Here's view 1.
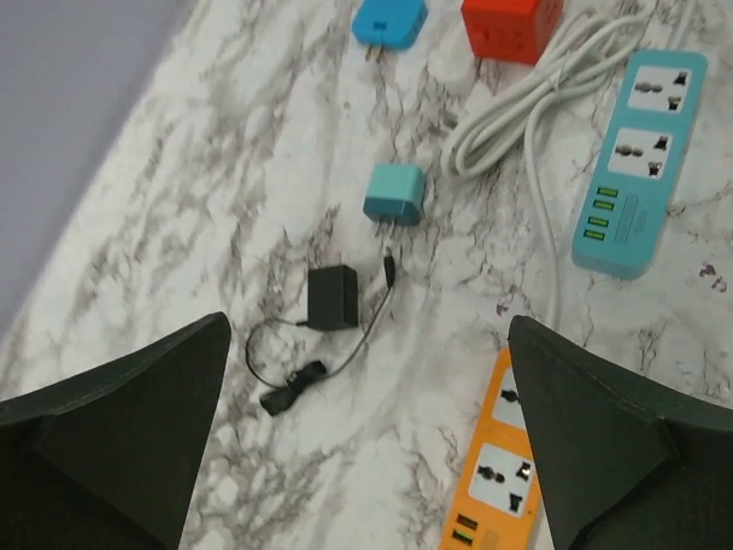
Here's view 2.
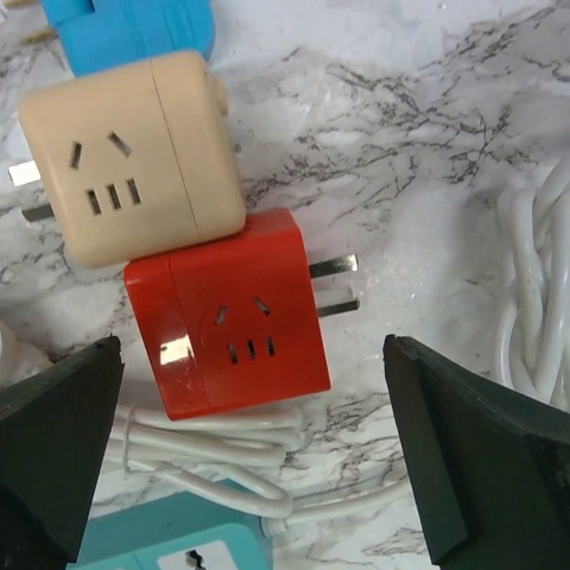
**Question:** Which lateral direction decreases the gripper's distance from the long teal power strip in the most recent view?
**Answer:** left

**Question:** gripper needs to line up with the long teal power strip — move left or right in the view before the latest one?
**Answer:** right

